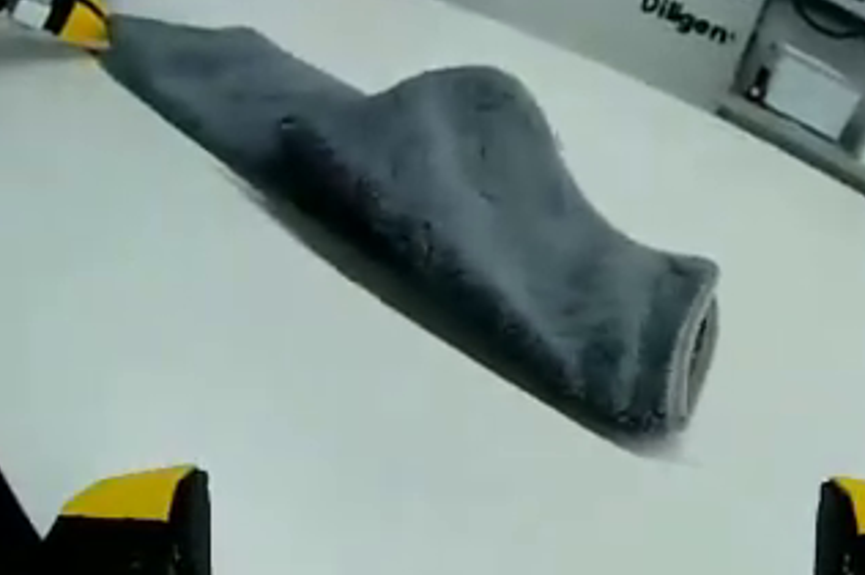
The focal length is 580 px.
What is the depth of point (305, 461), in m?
0.163
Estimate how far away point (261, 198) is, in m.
0.291
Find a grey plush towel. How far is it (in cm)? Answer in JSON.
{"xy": [442, 173], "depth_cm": 27.2}
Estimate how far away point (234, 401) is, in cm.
17.3
